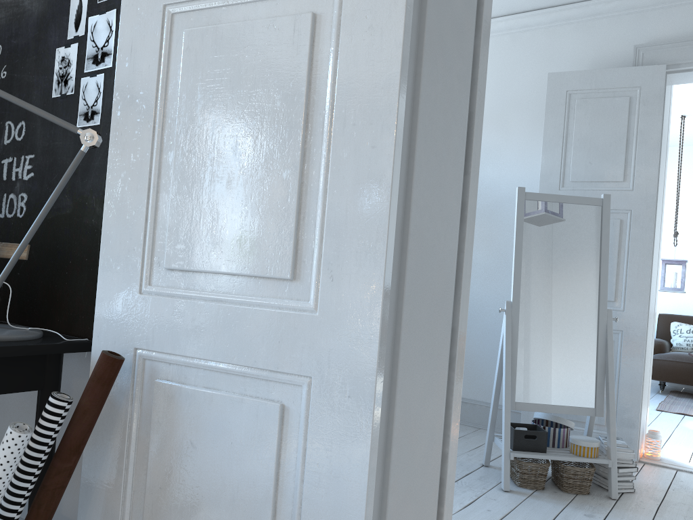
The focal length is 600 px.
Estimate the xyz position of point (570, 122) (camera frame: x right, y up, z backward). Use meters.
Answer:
(1.39, 0.93, -3.74)

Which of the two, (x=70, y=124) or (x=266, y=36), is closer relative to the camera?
(x=266, y=36)

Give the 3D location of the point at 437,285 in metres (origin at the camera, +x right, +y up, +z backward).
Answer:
(0.18, -0.03, -1.19)

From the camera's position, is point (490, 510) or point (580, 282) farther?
point (580, 282)

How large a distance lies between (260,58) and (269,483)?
79 centimetres

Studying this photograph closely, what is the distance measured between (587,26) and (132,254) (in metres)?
3.63

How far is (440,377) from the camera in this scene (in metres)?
1.22

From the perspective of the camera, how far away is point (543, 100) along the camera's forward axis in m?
4.00

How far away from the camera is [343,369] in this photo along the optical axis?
1.04 m

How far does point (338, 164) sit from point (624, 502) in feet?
8.38

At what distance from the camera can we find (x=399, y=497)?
3.64ft

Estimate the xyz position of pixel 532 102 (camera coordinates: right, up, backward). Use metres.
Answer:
(1.25, 1.13, -4.04)

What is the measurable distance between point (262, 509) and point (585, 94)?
11.3ft

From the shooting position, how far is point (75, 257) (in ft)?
5.11

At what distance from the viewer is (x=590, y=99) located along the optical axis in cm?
369

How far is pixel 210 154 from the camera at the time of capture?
3.88 ft

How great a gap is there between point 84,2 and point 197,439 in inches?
47.5

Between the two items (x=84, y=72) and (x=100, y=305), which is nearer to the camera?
(x=100, y=305)

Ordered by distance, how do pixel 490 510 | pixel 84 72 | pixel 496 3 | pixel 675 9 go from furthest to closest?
pixel 496 3
pixel 675 9
pixel 490 510
pixel 84 72

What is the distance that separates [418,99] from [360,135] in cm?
13

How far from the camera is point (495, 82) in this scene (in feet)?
13.8

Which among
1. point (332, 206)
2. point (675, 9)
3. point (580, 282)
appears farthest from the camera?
point (675, 9)

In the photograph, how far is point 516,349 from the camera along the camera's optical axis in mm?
3025
